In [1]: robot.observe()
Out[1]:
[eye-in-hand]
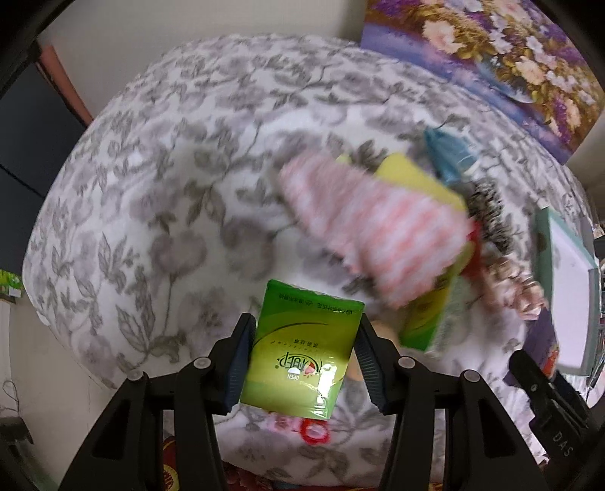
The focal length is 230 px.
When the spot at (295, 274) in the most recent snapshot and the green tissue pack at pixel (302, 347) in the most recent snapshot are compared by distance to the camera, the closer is the green tissue pack at pixel (302, 347) in the most recent snapshot.
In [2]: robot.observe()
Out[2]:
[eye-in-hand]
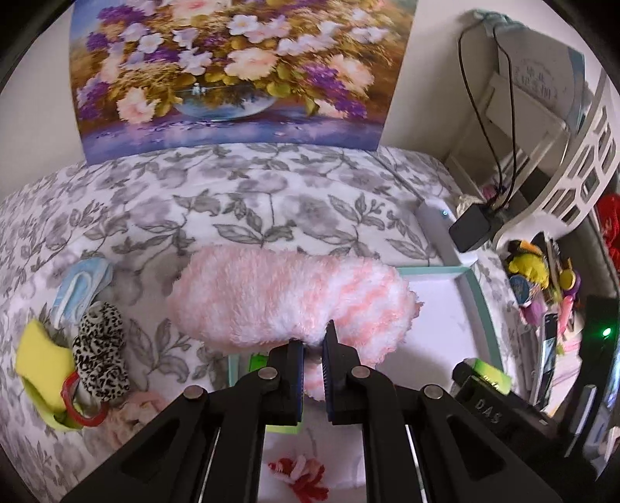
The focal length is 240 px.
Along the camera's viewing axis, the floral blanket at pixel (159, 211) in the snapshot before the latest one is 214 mm out.
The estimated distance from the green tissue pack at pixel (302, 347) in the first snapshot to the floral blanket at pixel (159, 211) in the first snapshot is 215 mm.
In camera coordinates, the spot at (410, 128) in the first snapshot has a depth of 245 mm.
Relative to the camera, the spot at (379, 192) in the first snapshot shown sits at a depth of 137 mm.
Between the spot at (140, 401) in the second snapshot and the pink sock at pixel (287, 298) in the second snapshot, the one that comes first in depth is the pink sock at pixel (287, 298) in the second snapshot.
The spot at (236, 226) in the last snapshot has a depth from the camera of 271 mm.
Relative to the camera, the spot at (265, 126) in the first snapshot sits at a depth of 235 mm.
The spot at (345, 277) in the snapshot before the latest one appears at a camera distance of 197 mm.
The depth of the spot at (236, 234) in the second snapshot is 266 mm.
